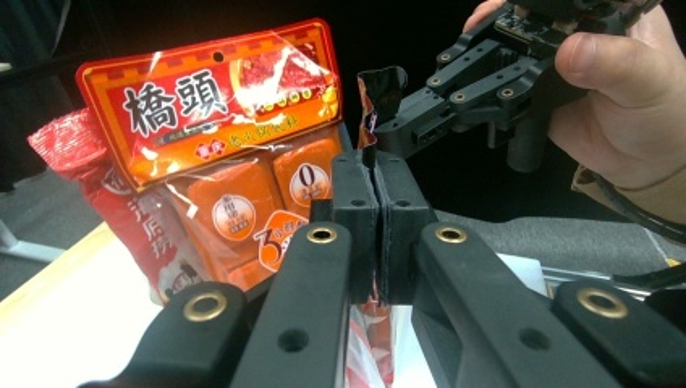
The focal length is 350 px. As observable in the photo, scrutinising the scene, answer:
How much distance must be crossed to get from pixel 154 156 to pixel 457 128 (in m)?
0.20

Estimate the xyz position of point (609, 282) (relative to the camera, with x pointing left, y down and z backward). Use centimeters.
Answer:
(-88.0, 29.0, -115.2)

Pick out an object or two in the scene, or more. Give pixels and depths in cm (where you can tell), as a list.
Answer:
- pouch [381, 86]
- red packet [65, 141]: 21.7 cm

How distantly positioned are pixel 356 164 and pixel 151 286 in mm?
256

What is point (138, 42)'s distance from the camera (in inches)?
45.24

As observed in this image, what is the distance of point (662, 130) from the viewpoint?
188mm

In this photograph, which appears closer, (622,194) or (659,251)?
(622,194)

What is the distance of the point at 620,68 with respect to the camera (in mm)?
161

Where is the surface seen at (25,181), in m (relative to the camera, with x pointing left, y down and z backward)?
(1.788, -0.071, -1.959)

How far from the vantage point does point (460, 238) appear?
76 millimetres

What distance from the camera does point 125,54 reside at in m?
1.18

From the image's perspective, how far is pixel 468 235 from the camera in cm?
7.7

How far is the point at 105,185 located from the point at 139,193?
0.02 meters

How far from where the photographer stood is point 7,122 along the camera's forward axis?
1840mm

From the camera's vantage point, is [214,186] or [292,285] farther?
[214,186]

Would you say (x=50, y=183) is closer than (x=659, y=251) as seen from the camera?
No

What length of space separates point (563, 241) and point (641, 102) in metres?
1.42

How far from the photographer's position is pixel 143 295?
37.6 cm
